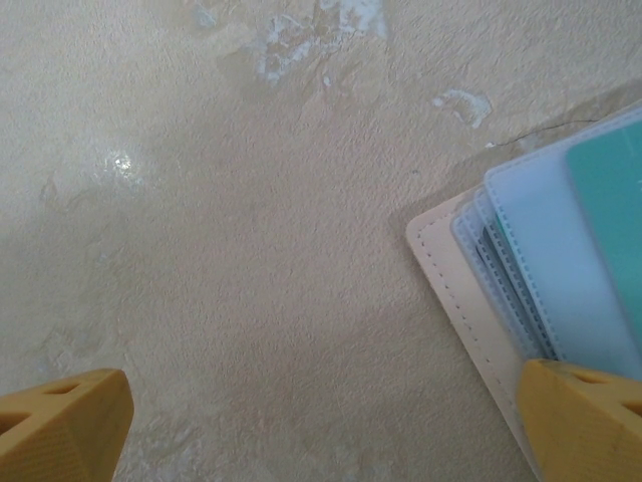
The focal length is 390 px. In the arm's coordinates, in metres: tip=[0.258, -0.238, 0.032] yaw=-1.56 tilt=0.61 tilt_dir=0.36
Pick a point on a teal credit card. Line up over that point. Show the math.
Teal credit card: pixel (605, 165)
Spot straight below the gripper: (335, 366)
Error right in the picture: about 0.064 m
Error up in the picture: about 0.049 m
Picture right, in the arm's axes = (cos(yaw), sin(yaw)) = (cos(-1.56), sin(-1.56)) = (0.011, -1.000)
Picture up, in the arm's axes = (-sin(yaw), cos(yaw)) = (1.000, 0.011)
Move = error right * picture right + error up * picture up = 0.064 * (0.011, -1.000) + 0.049 * (1.000, 0.011) = (0.050, -0.063) m
Target = tip + move = (0.258, -0.238) + (0.050, -0.063) = (0.308, -0.301) m
Length of the move = sqrt(0.050^2 + (-0.063)^2) = 0.080 m
Lined up to begin with (within 0.02 m)? 0.080 >= 0.02, so no
